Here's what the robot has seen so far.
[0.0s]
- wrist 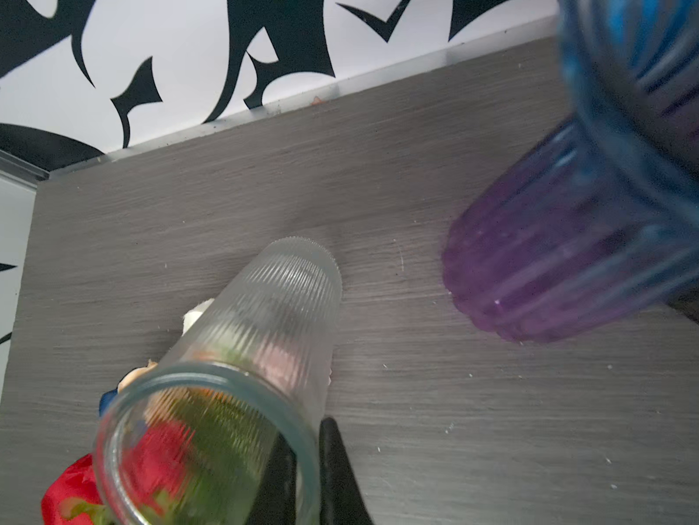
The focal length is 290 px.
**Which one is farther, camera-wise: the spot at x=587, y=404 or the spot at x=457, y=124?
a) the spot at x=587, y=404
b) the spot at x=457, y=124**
b

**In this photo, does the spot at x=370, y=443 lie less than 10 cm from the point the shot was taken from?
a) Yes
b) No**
b

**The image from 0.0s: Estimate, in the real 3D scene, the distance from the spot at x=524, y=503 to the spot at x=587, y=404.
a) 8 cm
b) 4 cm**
a

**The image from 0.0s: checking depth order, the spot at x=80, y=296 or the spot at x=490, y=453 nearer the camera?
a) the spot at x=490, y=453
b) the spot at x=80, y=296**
a

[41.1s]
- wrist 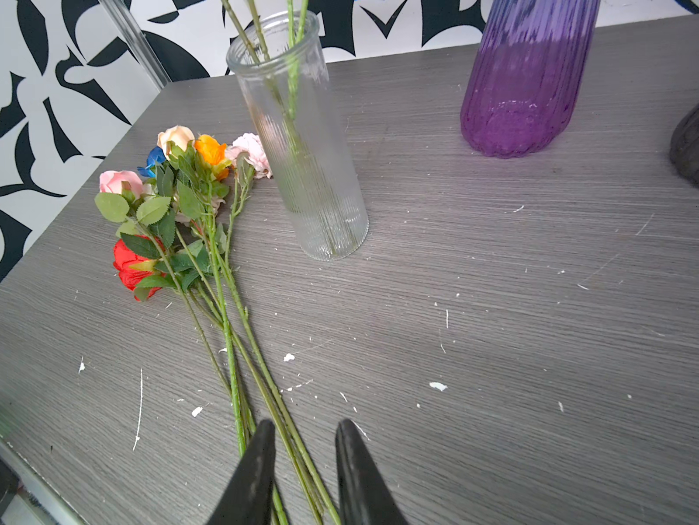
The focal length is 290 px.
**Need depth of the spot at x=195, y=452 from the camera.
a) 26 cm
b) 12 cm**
a

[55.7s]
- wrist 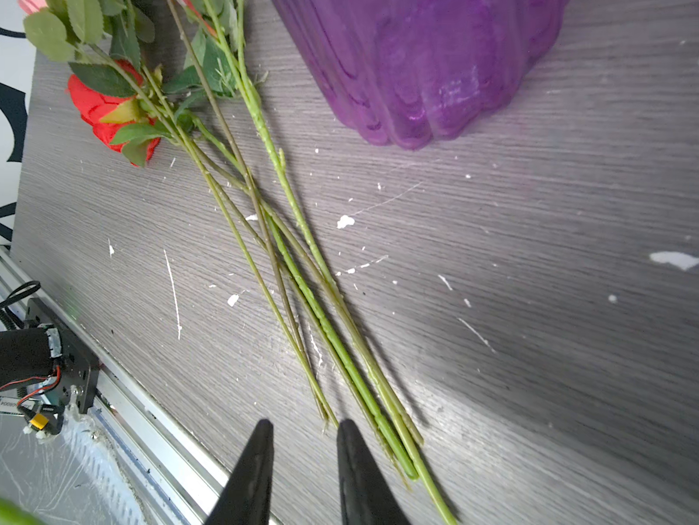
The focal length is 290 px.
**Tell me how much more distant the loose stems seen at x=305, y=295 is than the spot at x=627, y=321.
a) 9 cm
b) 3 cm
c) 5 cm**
c

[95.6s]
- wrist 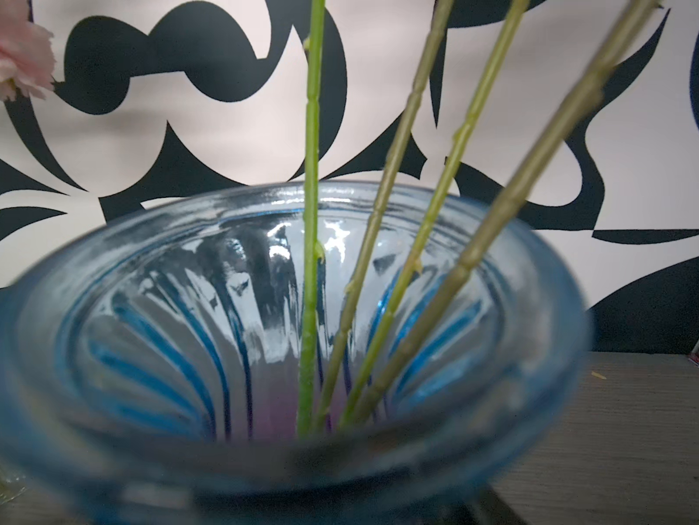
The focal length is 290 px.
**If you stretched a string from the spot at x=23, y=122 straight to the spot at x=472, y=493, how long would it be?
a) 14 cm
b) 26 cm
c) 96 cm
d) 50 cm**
d

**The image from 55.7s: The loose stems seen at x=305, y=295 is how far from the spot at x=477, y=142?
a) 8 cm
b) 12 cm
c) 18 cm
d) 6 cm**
b

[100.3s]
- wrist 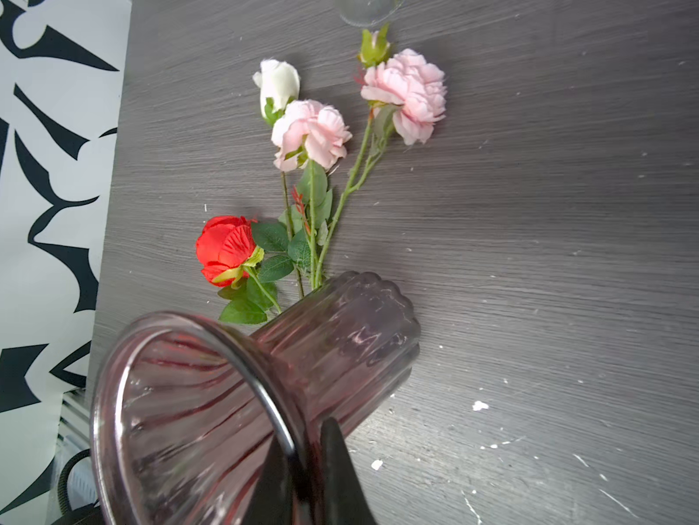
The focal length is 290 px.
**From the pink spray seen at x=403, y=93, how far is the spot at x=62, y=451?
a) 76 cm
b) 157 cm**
a

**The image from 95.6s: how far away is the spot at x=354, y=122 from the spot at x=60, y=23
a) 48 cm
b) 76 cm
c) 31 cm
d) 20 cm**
c

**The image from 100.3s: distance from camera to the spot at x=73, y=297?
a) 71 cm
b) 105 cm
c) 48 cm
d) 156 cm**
c

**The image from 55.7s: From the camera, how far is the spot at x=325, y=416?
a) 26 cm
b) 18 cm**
b

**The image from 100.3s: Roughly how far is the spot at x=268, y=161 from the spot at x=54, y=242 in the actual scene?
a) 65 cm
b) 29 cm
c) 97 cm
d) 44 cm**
d

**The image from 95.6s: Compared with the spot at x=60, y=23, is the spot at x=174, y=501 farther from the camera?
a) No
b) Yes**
a

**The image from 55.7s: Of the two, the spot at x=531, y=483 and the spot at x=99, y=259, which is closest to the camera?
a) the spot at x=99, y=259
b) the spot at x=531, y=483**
b

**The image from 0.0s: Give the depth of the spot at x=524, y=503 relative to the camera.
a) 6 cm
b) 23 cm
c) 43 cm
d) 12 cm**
b

